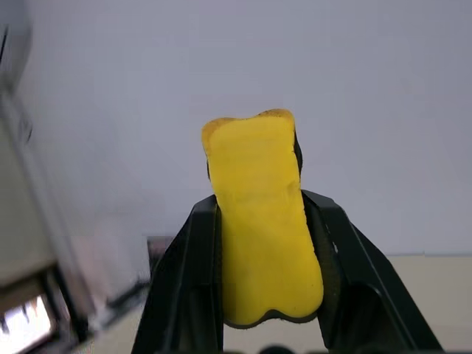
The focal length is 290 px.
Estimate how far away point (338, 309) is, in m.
0.06
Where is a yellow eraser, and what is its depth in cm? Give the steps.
Pixel: (262, 217)
Edge pixels: (250, 118), (275, 315)
Size in the image = √((275 − 250)² + (315 − 118)²) = 199 px
Real size ≈ 5.5 cm
Distance = focal length × real size ÷ size in the image = 290 × 5.5 ÷ 199 = 8.0 cm
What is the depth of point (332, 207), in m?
0.08
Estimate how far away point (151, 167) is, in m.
0.83
